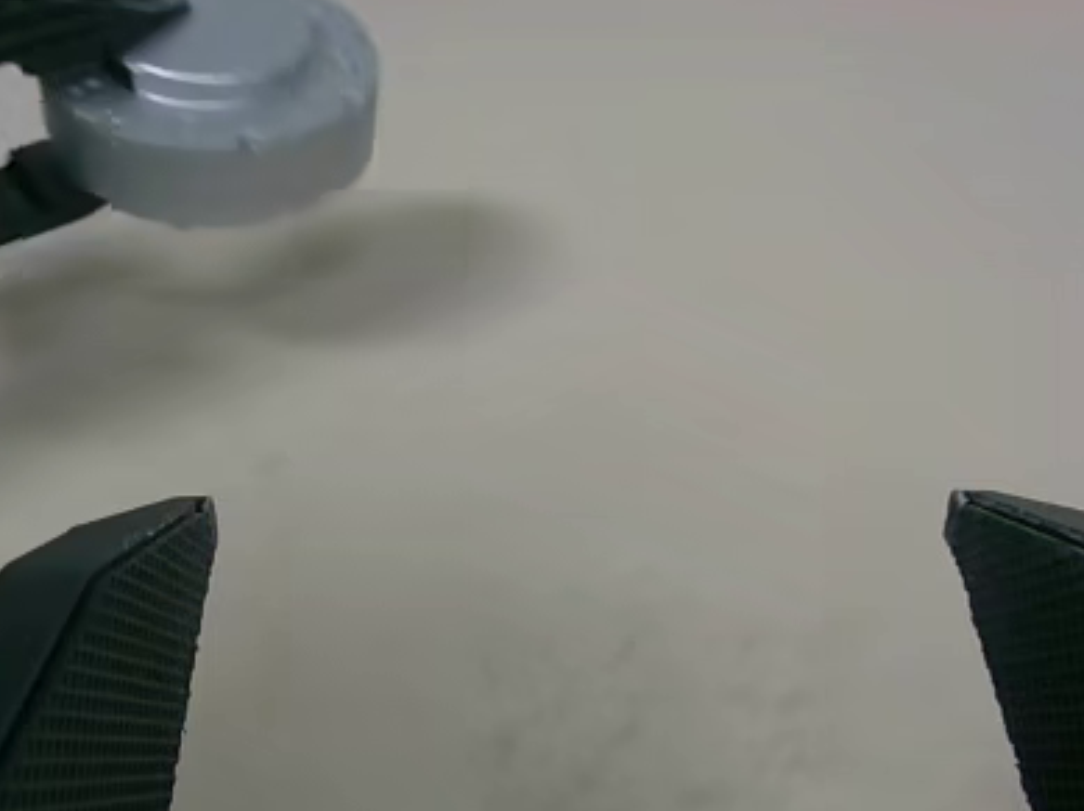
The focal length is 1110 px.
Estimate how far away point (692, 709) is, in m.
0.215
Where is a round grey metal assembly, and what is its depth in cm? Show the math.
Location: (213, 96)
Edges: (45, 97), (374, 97)
Size in the image = 374 - 45 = 329 px
Actual size ≈ 8.2 cm
Depth = focal length · actual size / size in the image = 1110 · 8.2 / 329 = 27.7 cm
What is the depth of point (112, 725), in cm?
7.6
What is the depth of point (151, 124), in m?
0.266
